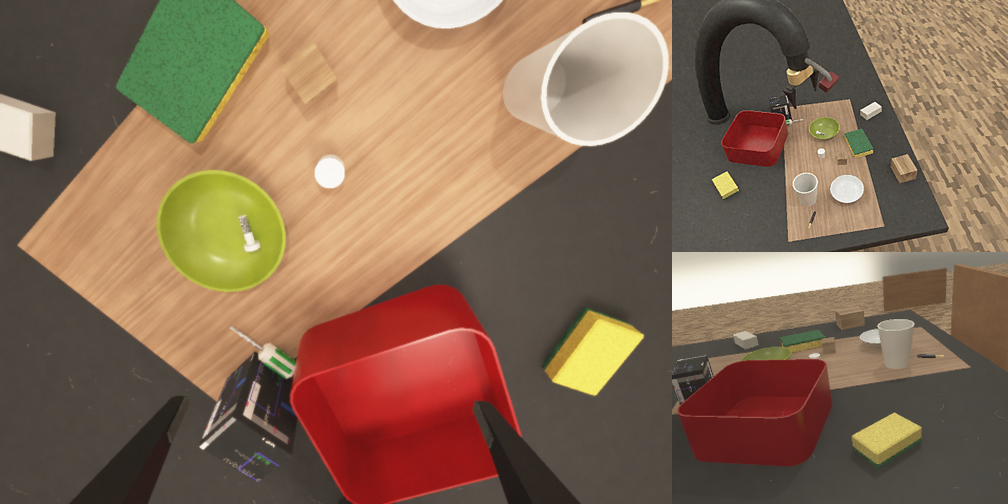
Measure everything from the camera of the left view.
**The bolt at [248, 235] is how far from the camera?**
Around 13.9 in

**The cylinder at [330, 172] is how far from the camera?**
Around 12.7 in

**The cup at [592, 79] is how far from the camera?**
Around 11.2 in

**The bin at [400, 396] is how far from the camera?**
Around 17.4 in

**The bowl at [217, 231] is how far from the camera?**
Around 14.4 in

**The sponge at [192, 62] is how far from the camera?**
Around 11.4 in

